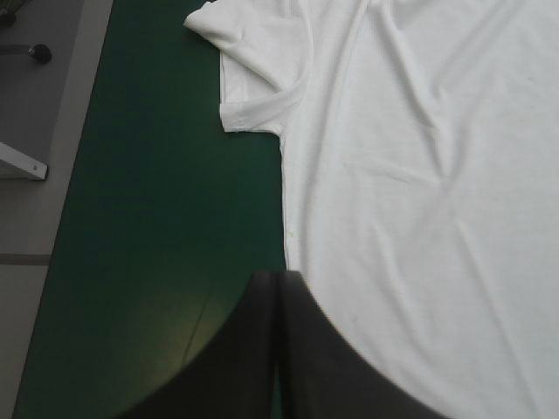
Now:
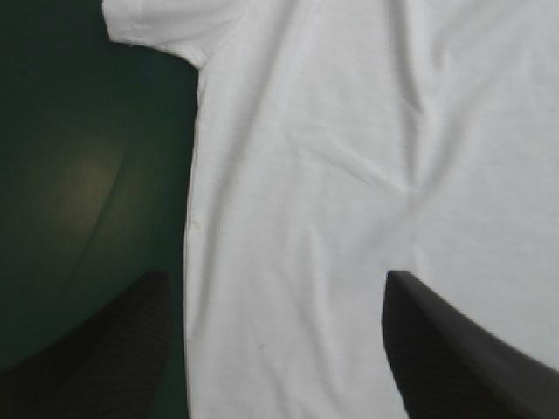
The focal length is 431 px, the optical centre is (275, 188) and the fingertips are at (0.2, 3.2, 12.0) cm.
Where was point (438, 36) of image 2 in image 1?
[433, 80]
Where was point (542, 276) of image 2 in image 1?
out of view
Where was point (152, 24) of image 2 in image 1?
[249, 115]
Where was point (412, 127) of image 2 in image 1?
[431, 138]
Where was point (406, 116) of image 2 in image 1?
[424, 133]
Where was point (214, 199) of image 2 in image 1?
[301, 214]
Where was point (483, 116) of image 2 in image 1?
[480, 121]
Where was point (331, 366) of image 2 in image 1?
[414, 326]
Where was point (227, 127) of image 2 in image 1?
[303, 165]
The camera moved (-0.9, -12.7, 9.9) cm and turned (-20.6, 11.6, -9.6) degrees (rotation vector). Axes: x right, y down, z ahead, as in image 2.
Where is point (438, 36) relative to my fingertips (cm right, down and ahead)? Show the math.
In image 1: (433, 80)
Lens distortion: small
Corrected for the turn = (433, 80) rotated by (20.6, -11.6, 9.6) degrees = (387, -70)
Disparity in y = -70 - 36 = -106 px
Pixels from centre = -70 - 188 = -258 px
Depth = (focal length · move down - pixels from centre · move ahead) / disparity = (431 · (-12.7) - (-258) · 9.9) / (-106) = (-5473.7 - (-2554.2)) / (-106) = -2919.5 / (-106) = 27.5 cm
Right of the camera ≈ 10.2 cm
Down from the camera ≈ -9.6 cm
Offset = (right, down, depth) - fingertips = (10.2, -9.6, 27.5) - (0.2, 3.2, 12.0) = (10.0, -12.8, 15.5) cm
If I closed now, would that point be between the fingertips? no
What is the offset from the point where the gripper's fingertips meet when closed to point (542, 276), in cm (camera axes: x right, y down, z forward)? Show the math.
In image 1: out of view, so can't triangulate
Depth ≈ 28.1 cm
Right of the camera ≈ 17.2 cm
Down from the camera ≈ 5.7 cm
Offset = (right, down, depth) - fingertips = (17.2, 5.7, 28.1) - (0.2, 3.2, 12.0) = (17.0, 2.5, 16.1) cm
If I closed now, would that point be between the fingertips? no
